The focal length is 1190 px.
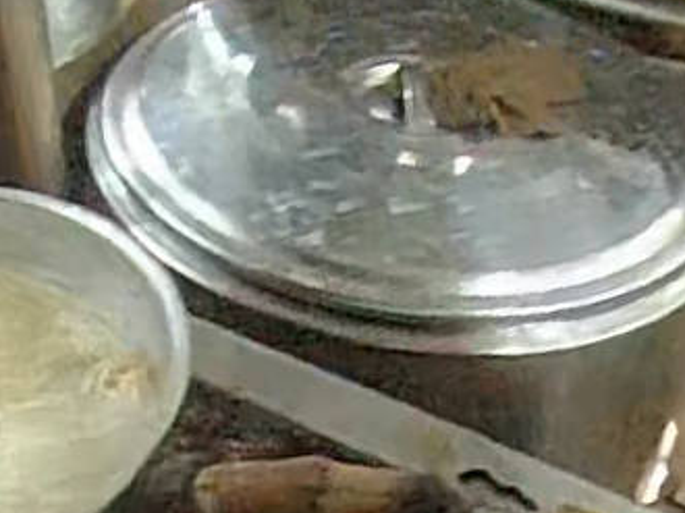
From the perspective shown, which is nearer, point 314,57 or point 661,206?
point 661,206

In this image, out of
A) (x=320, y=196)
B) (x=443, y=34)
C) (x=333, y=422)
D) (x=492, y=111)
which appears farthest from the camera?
(x=443, y=34)

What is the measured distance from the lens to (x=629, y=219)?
0.918 m

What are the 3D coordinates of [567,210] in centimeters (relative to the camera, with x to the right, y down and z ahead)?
(17.0, -3.5, 90.9)

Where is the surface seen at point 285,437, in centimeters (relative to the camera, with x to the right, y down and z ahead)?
(-3.4, 10.7, 71.7)

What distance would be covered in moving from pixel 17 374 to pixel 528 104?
493mm

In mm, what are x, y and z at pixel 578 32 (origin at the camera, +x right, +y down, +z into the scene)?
(232, -221, 1175)

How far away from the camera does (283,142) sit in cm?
94.4

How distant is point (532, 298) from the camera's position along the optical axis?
83.5cm

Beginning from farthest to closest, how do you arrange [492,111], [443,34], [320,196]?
1. [443,34]
2. [492,111]
3. [320,196]

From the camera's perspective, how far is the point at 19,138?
95.1cm

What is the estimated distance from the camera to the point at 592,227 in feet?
2.956

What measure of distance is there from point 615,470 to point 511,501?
0.893m

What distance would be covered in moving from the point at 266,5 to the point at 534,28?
26.1 centimetres

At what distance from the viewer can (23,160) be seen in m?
0.975

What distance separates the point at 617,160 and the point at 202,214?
34.5cm

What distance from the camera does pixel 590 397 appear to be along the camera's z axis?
1.500m

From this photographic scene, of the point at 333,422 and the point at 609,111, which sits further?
the point at 609,111

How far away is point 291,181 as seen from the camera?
0.892 m

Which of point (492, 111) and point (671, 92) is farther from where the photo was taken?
point (671, 92)

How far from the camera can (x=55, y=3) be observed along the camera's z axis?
999mm

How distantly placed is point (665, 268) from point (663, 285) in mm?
16

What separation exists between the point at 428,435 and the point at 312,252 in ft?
0.562
